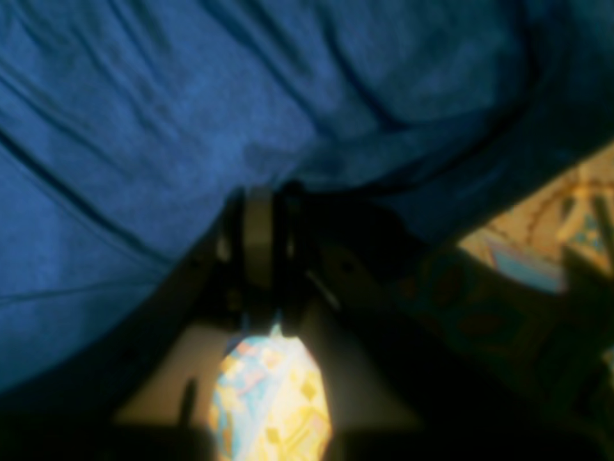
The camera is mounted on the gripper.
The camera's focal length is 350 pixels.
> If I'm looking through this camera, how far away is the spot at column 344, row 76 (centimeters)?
approximately 15.6 centimeters
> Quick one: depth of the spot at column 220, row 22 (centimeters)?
approximately 17.9 centimeters
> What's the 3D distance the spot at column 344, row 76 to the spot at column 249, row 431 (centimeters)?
approximately 17.7 centimeters
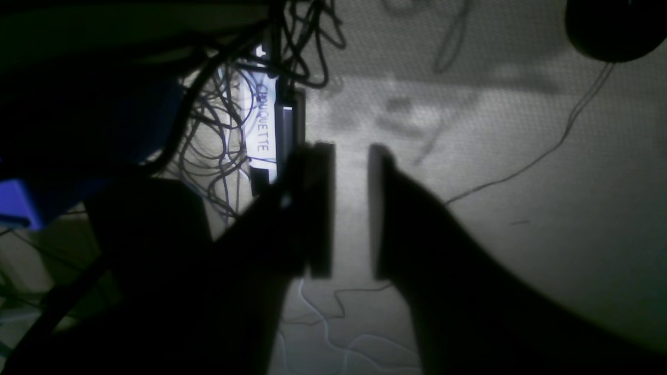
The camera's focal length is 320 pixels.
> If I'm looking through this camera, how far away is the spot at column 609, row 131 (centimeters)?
approximately 63.0 centimeters
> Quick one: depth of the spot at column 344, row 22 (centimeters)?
approximately 58.5 centimeters
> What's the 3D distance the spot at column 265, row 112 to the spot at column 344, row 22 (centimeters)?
approximately 23.3 centimeters
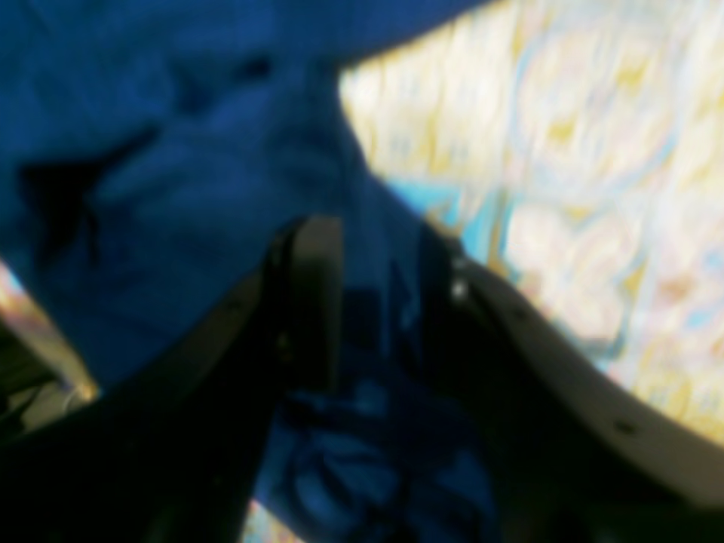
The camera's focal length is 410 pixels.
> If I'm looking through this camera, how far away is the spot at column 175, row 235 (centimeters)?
approximately 16.5 centimeters
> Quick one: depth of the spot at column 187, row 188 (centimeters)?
approximately 16.4 centimeters
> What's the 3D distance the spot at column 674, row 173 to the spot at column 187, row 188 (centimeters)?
approximately 22.7 centimeters
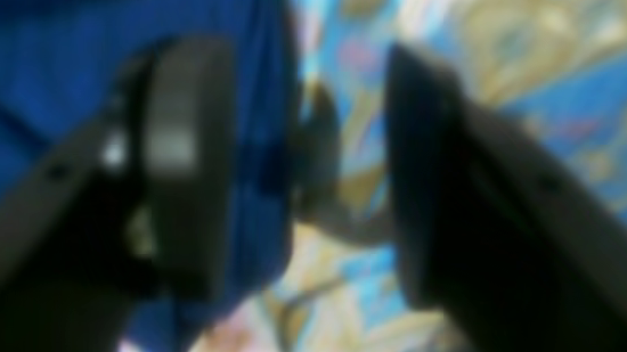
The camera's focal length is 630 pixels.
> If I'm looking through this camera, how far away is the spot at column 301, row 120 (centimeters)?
approximately 20.1 centimeters
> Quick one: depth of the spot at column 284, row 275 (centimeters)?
approximately 21.5 centimeters
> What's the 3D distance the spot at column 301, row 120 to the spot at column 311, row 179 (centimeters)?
approximately 2.0 centimeters
